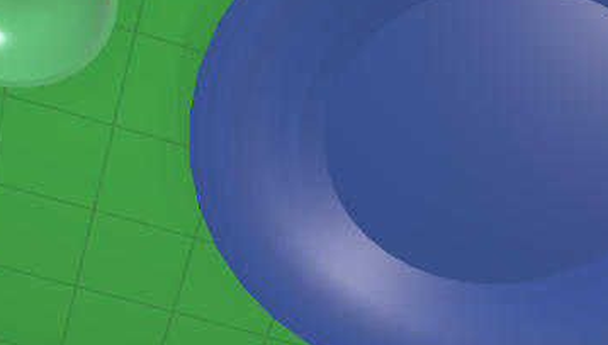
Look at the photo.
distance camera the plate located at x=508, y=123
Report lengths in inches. It's about 16.9 inches away.
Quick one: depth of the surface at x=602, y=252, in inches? It's about 18.2 inches away.
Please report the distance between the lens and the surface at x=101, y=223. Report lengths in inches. I'd say 19.0 inches.
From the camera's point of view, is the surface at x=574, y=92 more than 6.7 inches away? Yep
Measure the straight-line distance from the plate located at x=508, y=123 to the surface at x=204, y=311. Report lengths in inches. Just about 7.0 inches.
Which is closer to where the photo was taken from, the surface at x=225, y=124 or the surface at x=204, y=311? It's the surface at x=225, y=124.
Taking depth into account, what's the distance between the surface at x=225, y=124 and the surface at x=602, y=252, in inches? approx 7.1 inches
